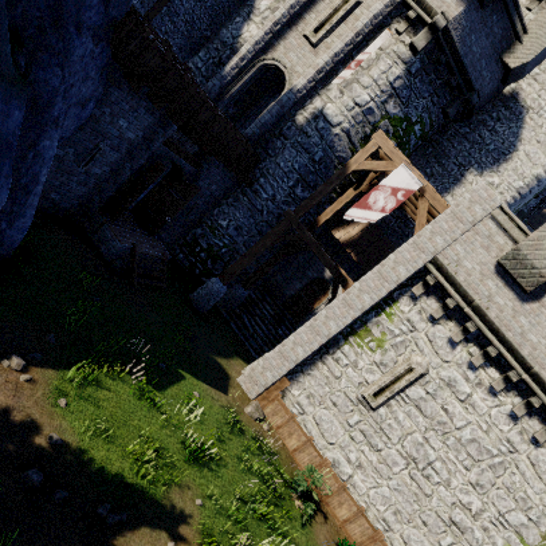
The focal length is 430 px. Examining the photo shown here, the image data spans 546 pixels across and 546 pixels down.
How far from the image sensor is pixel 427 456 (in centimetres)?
1403

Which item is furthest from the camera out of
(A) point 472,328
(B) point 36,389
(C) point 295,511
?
(A) point 472,328

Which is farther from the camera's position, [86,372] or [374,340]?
[374,340]

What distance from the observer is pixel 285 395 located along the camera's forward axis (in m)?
15.7

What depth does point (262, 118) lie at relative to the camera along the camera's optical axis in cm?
1890

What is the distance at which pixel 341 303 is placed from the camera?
15.0 m

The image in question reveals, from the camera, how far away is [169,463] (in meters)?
9.51

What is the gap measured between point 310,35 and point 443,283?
12.0 m

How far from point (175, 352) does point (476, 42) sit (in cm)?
1645

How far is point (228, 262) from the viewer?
20.4 meters

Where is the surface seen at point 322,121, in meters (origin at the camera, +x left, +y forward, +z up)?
(-2.07, 18.72, 6.17)

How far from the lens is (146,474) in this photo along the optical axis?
27.8ft

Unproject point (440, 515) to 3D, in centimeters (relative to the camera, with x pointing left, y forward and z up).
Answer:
(-570, 1367, -828)

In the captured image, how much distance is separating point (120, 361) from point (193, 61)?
15.9 meters

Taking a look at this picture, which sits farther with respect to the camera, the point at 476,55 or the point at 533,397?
the point at 476,55

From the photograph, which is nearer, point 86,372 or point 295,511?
point 86,372

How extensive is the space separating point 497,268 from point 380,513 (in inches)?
363

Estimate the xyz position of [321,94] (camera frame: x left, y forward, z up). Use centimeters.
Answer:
(-202, 1887, 729)

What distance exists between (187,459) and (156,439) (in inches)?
34.3

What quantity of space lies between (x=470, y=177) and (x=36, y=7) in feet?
59.4

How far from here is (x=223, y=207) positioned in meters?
19.7

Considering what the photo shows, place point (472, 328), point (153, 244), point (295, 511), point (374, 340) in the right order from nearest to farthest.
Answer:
point (295, 511), point (472, 328), point (374, 340), point (153, 244)

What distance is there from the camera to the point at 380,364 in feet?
48.8
